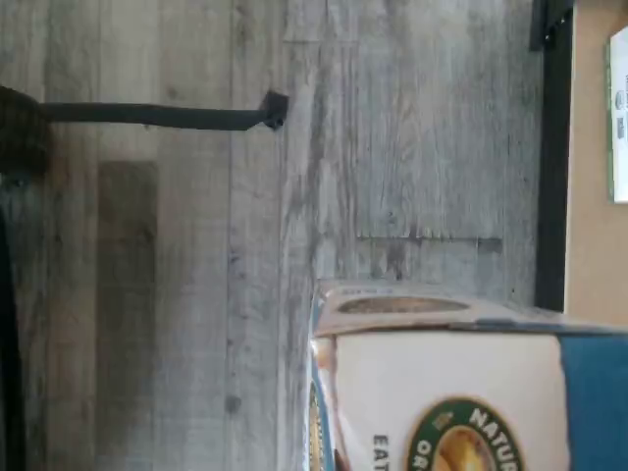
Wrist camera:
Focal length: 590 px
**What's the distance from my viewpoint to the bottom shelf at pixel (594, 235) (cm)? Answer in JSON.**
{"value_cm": 45.6}

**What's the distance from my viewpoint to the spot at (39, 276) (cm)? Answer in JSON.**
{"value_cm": 54.9}

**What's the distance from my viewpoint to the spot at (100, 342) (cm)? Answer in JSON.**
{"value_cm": 54.6}

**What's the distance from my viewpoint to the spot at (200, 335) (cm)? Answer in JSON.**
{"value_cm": 54.3}

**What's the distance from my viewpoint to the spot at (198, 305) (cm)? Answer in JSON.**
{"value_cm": 54.3}

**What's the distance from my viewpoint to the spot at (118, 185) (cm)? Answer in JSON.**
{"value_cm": 54.8}

